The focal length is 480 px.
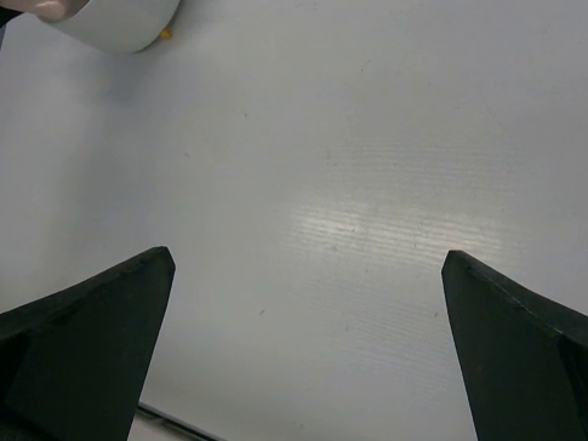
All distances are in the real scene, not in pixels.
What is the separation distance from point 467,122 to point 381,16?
121 mm

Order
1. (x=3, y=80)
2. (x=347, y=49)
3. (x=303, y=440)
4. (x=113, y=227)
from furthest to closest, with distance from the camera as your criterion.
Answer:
(x=3, y=80), (x=113, y=227), (x=347, y=49), (x=303, y=440)

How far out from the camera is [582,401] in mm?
68

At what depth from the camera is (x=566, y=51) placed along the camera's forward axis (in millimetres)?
297

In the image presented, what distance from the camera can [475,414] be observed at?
4.66 inches

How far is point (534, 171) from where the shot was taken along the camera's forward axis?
29.9 centimetres

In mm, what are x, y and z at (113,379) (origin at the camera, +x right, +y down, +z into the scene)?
(-42, 37, 116)

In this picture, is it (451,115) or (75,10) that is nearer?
(451,115)

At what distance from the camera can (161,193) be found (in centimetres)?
48.5

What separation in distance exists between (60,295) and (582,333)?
106 mm

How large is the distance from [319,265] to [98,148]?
0.32m

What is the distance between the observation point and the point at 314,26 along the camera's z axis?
41.2cm

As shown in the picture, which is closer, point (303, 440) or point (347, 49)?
point (303, 440)

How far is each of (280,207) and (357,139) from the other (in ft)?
0.28

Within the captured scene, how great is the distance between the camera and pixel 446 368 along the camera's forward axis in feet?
1.03

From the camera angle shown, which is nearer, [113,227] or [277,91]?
[277,91]

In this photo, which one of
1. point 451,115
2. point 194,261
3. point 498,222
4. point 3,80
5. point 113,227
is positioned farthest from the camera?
point 3,80

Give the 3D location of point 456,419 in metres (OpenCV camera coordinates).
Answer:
(0.105, 0.129, 0.305)

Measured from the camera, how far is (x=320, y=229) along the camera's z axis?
0.38 meters

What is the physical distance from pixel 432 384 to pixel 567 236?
130mm

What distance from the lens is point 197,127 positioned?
47.2cm

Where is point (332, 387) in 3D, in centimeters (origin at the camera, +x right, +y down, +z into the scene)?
(2.9, 12.3, 35.6)

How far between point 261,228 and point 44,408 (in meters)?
0.33
